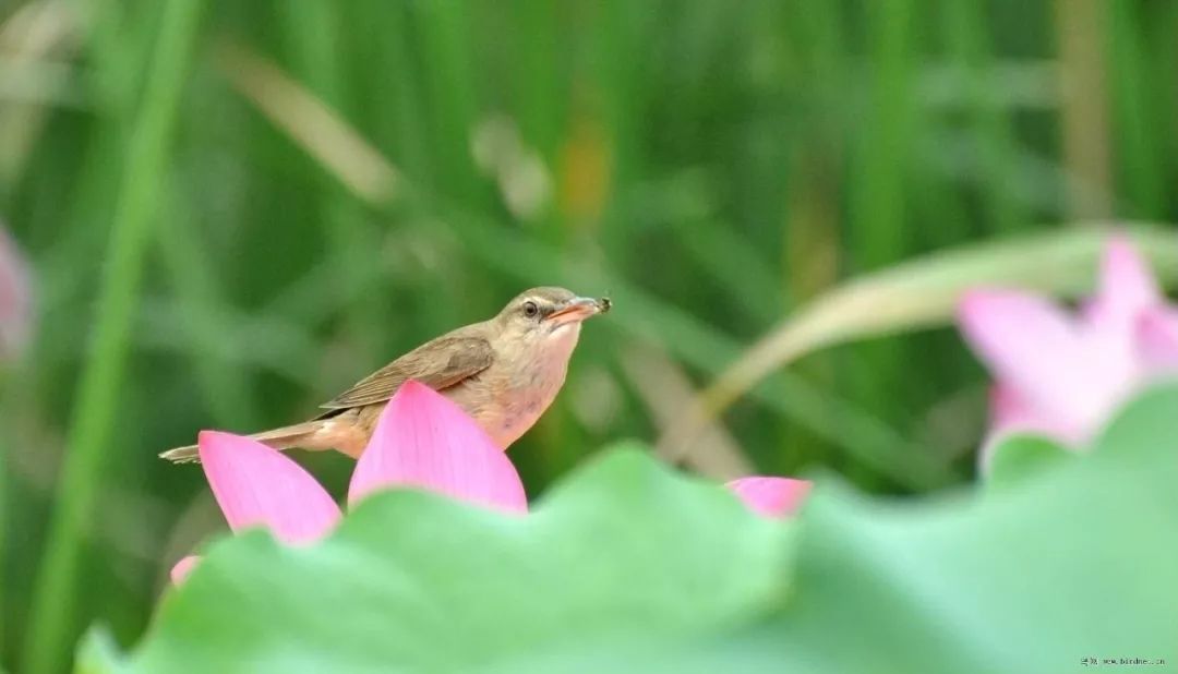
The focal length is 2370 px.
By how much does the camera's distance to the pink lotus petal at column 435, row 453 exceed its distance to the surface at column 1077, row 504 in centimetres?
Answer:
13.7 cm
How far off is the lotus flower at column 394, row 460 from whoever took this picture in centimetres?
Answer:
81.2 cm
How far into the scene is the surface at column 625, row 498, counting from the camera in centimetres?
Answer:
71.0 cm
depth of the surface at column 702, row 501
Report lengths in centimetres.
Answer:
70.6 cm
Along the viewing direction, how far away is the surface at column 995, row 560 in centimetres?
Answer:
66.8 cm
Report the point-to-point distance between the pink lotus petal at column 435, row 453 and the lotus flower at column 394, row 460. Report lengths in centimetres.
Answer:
1.5 cm
